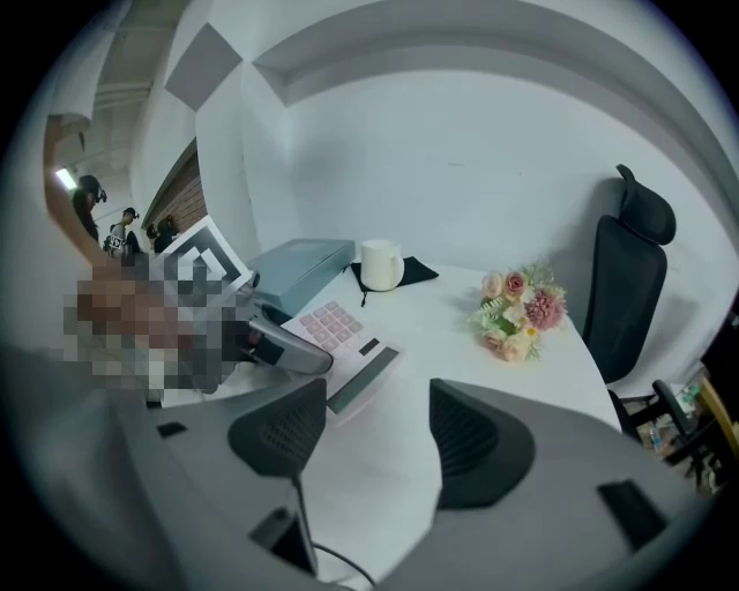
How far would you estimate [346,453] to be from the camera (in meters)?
0.138

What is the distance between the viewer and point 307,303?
34.9cm

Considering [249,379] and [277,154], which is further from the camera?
[277,154]

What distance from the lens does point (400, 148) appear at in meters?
0.415

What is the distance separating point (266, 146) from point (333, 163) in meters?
0.246

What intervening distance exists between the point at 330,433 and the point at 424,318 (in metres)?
0.230

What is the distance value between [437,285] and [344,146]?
0.519 m

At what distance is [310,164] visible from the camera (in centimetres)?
51.8

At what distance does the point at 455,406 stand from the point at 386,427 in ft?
0.435

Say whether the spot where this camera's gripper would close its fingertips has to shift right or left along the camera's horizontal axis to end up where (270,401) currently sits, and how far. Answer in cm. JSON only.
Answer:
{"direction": "left", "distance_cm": 3.6}

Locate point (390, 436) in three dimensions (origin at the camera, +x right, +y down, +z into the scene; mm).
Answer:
(16, 151, 151)

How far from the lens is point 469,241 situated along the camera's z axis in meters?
0.475

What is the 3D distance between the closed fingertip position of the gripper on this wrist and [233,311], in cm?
12.4

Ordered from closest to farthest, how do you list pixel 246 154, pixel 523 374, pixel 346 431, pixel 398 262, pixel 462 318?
pixel 346 431, pixel 523 374, pixel 462 318, pixel 398 262, pixel 246 154

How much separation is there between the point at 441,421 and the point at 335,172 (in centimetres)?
66.3

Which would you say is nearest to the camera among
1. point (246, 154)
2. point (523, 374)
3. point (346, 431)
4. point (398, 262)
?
point (346, 431)

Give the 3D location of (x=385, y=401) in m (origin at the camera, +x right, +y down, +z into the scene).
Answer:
(0.012, 0.128, 0.185)

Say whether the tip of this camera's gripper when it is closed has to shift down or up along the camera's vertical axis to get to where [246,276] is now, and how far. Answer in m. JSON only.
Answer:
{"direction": "up", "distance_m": 0.066}

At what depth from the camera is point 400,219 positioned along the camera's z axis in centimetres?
51.8

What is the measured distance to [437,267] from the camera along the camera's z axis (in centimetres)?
49.2

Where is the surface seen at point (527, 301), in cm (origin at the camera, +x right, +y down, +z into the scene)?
(21.8, 1.3, 20.2)

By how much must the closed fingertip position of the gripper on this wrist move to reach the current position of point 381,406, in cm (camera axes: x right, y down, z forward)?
(1.4, 7.9, 7.3)

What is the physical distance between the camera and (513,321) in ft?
0.676

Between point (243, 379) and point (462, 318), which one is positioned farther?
point (462, 318)

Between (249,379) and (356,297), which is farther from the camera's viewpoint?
(356,297)

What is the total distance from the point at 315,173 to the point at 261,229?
0.272 metres

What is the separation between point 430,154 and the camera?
1.306 feet
